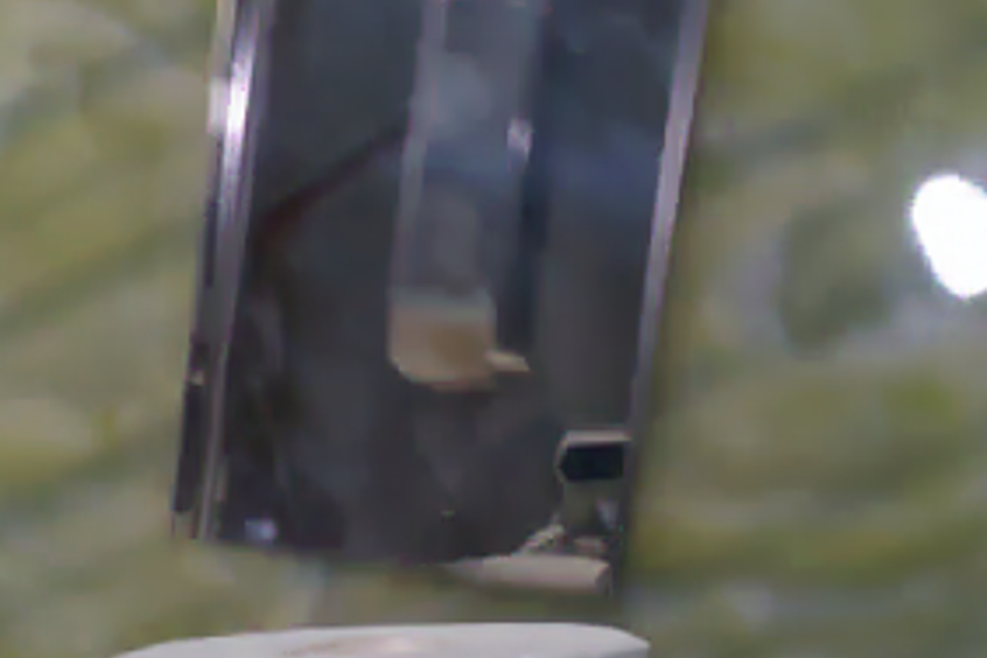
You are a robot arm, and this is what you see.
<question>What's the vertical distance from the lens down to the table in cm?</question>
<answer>34.9 cm</answer>
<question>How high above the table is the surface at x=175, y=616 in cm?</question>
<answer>0.0 cm</answer>
